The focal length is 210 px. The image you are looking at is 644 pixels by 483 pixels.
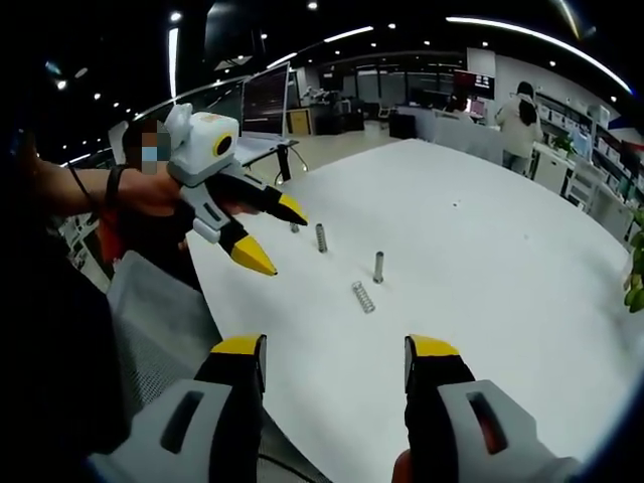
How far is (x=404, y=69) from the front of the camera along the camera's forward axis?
3.77 m

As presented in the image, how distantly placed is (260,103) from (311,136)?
4736mm

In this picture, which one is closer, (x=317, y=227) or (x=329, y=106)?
(x=317, y=227)

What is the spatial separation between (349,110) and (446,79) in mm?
2743

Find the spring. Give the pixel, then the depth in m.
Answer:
(361, 296), 0.314 m

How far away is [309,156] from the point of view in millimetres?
3399

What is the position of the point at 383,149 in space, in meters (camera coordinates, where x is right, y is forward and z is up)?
(0.247, 0.887, 0.444)

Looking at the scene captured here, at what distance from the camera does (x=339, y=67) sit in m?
4.21

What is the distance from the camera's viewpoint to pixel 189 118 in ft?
0.48

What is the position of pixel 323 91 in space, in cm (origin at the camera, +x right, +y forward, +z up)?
(-16.9, 443.6, 399.3)

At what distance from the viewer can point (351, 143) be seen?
384.2 cm

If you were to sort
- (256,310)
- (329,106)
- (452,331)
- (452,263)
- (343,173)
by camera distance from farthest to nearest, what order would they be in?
(329,106) > (343,173) > (452,263) > (256,310) > (452,331)

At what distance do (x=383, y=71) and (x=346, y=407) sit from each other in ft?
20.33

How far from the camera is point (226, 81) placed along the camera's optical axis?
12.941 feet

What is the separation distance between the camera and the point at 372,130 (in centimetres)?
472.8

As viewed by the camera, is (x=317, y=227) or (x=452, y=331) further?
(x=317, y=227)

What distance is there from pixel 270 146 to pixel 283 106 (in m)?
0.12

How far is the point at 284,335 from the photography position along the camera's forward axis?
0.28 metres
